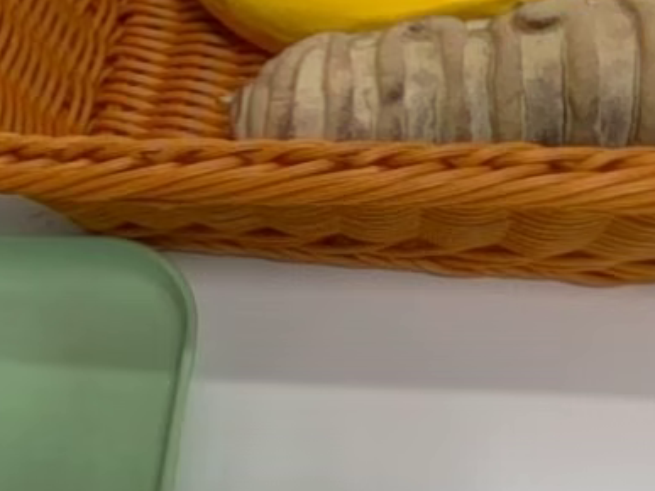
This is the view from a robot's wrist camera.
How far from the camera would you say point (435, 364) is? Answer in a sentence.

The camera is separated from point (435, 364) by 34.4cm.

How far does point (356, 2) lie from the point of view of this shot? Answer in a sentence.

The camera sees point (356, 2) at a depth of 36.0cm.

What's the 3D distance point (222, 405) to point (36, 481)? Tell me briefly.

Straight-line distance, point (222, 405) to point (36, 481): 6.1cm.

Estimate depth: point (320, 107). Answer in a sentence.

The camera is separated from point (320, 107) by 30.5cm.

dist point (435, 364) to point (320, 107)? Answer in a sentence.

The 3D distance between point (435, 364) and point (320, 107) comes to 9.1cm.

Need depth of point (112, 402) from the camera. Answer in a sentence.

Along the camera's viewing axis, point (112, 402) is 33.4cm out.

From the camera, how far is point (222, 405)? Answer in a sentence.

Point (222, 405) is at a depth of 33.6cm.

